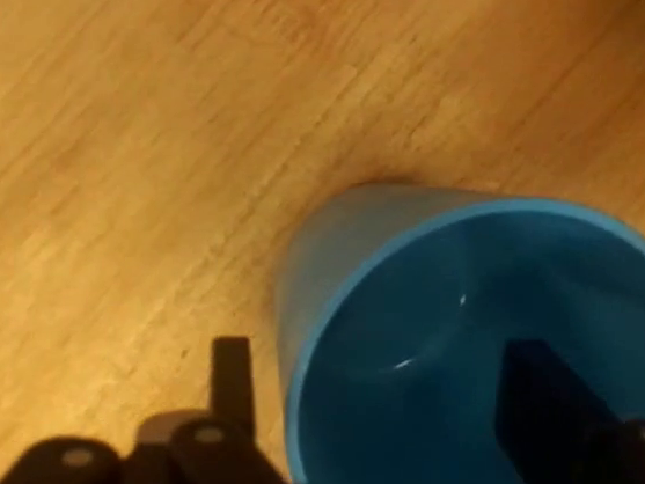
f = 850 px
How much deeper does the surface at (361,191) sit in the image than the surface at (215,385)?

2.8 inches

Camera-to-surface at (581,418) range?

5.5 inches

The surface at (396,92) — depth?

8.9 inches

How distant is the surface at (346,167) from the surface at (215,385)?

3.9 inches

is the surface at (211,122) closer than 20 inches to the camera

yes

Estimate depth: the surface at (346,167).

8.9 inches

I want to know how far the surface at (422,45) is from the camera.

8.8 inches

